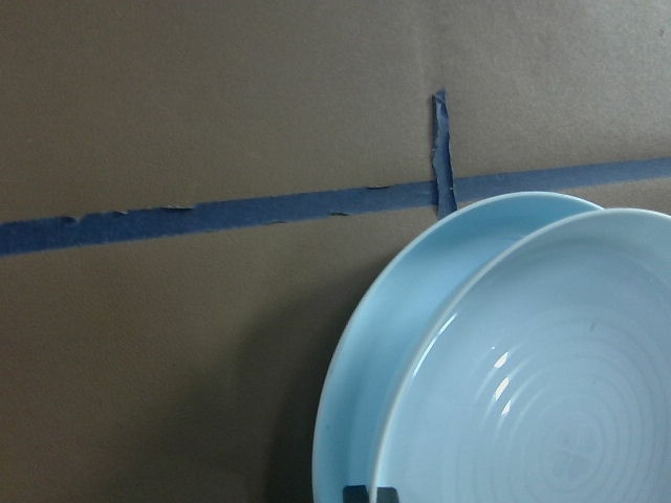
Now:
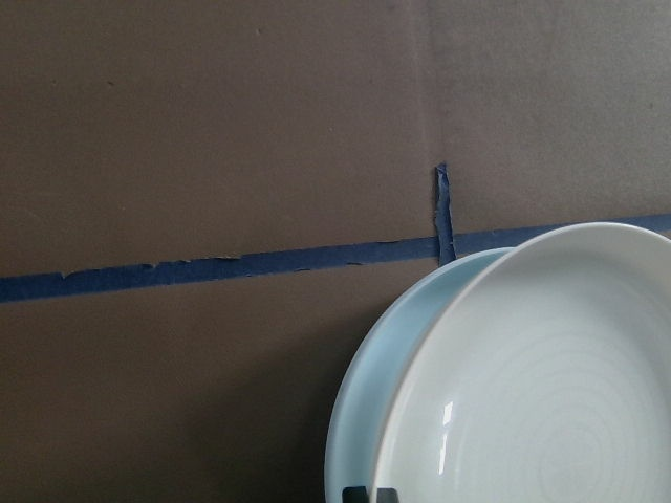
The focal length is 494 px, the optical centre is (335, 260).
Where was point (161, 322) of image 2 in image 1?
[92, 293]
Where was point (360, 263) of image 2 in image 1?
[346, 213]
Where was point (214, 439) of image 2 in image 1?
[170, 439]
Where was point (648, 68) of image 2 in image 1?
out of view
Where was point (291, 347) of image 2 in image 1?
[265, 319]
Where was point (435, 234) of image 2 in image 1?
[433, 177]
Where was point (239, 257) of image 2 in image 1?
[194, 206]
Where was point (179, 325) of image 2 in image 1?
[117, 297]
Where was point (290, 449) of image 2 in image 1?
[267, 443]
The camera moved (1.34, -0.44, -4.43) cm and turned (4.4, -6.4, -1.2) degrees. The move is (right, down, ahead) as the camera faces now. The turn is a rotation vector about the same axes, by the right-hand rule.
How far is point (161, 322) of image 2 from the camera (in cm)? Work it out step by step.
Same point in image 1: (92, 293)
Lens distortion: small
With the camera's turn undone = (92, 293) rotated by (-4.4, 6.4, 1.2) degrees = (155, 325)
Parallax in x = 155 - 161 = -6 px, too small to triangulate
Estimated depth ~ 20.5 cm
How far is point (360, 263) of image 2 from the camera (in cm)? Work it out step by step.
Same point in image 1: (346, 213)
Lens distortion: small
With the camera's turn undone = (346, 213) rotated by (-4.4, 6.4, 1.2) degrees = (402, 252)
Parallax in x = 402 - 360 = 42 px
Pixels from centre = 402 - 335 = 67 px
Depth = (focal length * move right - pixels from centre * move ahead) / parallax = (494 * 1.34 - 67 * (-4.43)) / 42 = (661.96 - (-296.81)) / 42 = 958.77 / 42 = 22.8 cm
